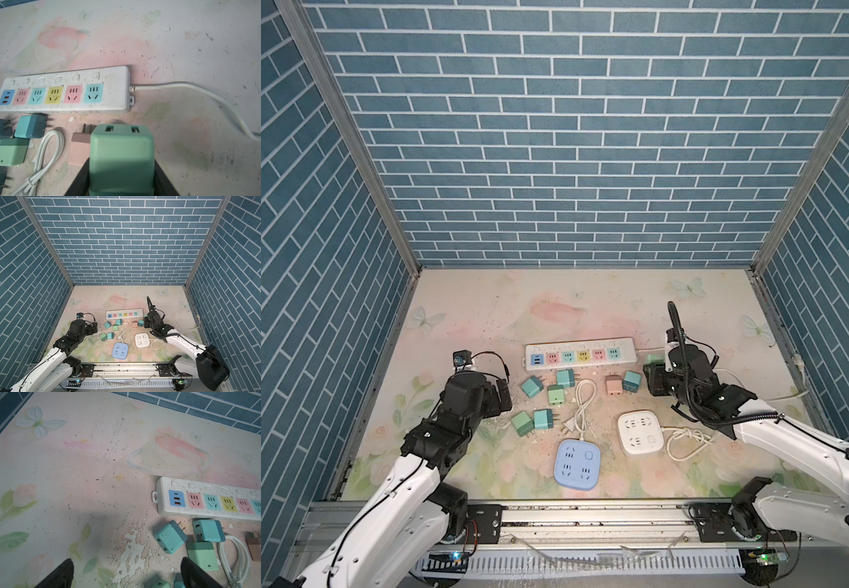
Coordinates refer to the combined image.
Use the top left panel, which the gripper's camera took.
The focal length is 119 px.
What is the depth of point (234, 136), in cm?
17.0
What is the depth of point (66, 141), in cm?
22.5
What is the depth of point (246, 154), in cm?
16.1
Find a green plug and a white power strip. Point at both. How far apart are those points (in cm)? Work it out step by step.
Green plug: pixel (121, 154), depth ≈ 7.0 cm
White power strip: pixel (60, 92), depth ≈ 23.2 cm
Gap in the image plane ≈ 12.1 cm
Depth gap = 23.2 − 7.0 = 16.2 cm
Straight-line distance = √(gap in the image plane² + depth gap²) = √(12.1² + 16.2²) = 20.2 cm
